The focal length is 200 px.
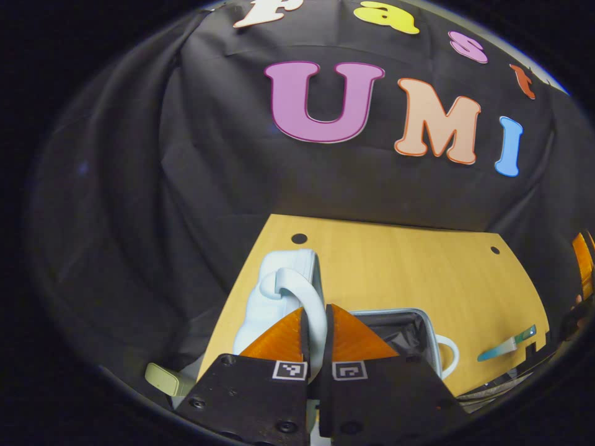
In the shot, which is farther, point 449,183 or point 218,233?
point 218,233

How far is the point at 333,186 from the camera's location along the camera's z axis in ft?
2.125

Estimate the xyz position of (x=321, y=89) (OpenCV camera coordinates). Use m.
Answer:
(0.052, -0.428, 0.437)

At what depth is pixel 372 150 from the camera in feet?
1.760

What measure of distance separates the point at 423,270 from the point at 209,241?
2.878 ft

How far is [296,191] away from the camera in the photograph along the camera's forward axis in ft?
2.258

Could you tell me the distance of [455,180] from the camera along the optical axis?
53.4 centimetres

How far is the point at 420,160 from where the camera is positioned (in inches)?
20.50

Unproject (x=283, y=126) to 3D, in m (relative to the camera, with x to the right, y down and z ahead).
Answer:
(-0.049, -0.326, 0.529)

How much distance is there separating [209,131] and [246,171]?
0.712 feet

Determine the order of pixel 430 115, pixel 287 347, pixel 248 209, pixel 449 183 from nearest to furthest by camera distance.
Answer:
pixel 287 347 < pixel 430 115 < pixel 449 183 < pixel 248 209

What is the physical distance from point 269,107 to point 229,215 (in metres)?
0.496

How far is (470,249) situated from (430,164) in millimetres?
432

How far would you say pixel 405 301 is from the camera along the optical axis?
429mm

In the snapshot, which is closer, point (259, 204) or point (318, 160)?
point (318, 160)

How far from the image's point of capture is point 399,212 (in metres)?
0.667

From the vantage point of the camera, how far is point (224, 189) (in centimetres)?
71.5

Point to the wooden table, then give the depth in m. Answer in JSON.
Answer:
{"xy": [408, 266], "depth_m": 0.535}

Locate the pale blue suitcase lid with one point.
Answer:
(287, 282)
